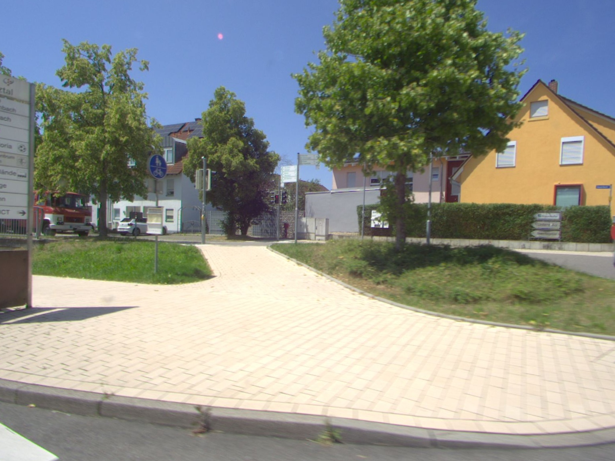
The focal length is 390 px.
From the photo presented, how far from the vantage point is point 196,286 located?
8.95m

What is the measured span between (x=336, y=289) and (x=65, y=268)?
8643mm

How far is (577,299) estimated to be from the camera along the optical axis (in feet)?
22.7

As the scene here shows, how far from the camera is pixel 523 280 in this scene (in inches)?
287

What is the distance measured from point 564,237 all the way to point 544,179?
19.1 feet

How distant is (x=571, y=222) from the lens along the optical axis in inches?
916

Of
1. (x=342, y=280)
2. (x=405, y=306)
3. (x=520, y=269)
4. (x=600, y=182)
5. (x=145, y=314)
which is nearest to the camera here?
(x=145, y=314)

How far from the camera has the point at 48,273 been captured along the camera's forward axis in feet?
38.1

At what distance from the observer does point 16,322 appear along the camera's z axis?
5.77 m

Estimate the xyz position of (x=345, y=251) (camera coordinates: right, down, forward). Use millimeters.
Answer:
(1104, 587, 11394)

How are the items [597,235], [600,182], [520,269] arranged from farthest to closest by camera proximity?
[600,182]
[597,235]
[520,269]

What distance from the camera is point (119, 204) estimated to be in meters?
41.7

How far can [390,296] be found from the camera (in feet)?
24.9

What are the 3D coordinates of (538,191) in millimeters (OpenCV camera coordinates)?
(14229, -2301, 24437)

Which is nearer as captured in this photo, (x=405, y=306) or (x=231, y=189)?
(x=405, y=306)

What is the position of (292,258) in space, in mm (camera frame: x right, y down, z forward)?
(-475, 867, 12649)

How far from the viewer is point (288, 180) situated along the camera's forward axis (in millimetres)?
15399

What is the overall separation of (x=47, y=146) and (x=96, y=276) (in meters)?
11.3

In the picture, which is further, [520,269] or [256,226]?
[256,226]

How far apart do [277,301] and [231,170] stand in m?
18.0

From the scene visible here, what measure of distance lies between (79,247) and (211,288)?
29.8ft

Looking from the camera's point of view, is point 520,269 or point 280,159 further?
point 280,159

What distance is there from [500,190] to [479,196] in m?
1.29
